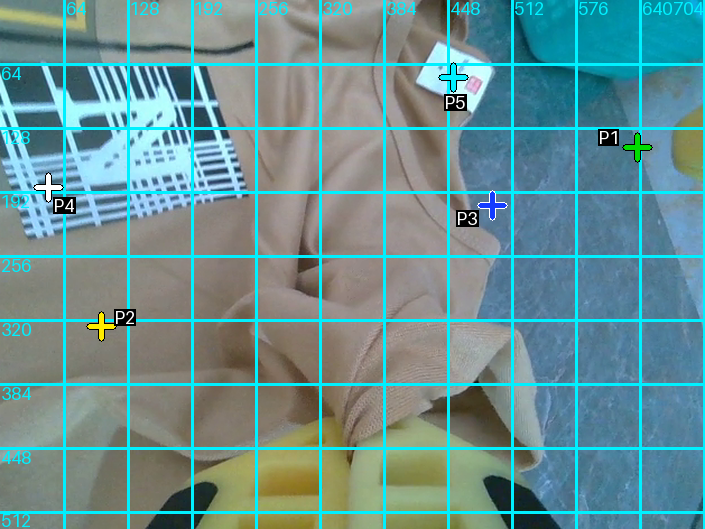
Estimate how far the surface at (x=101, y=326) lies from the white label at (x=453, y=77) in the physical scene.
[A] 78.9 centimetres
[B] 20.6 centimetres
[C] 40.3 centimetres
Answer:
[B] 20.6 centimetres
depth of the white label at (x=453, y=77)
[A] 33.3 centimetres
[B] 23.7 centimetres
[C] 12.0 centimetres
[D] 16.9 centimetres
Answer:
[B] 23.7 centimetres
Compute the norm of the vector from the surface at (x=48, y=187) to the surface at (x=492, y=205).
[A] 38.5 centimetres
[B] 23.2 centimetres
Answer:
[B] 23.2 centimetres
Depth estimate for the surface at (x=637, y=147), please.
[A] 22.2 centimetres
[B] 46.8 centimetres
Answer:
[B] 46.8 centimetres
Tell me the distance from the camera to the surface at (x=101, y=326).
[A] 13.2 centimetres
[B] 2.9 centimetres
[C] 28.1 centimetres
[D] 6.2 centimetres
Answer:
[A] 13.2 centimetres
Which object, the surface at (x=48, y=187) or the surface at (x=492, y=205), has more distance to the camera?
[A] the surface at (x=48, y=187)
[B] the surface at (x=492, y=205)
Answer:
[B] the surface at (x=492, y=205)
